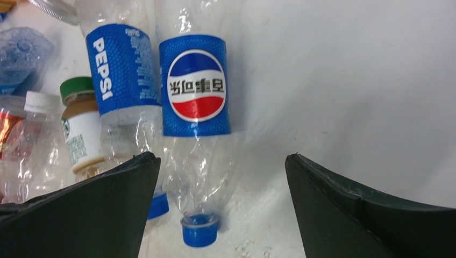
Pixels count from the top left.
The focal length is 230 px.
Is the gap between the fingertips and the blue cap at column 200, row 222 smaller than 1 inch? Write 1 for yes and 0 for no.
0
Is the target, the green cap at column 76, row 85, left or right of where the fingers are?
Left.
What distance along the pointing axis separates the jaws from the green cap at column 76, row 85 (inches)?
About 4.0 inches.
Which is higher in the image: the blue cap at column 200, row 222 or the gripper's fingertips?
The gripper's fingertips.
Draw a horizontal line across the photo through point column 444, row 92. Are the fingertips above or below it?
Below.
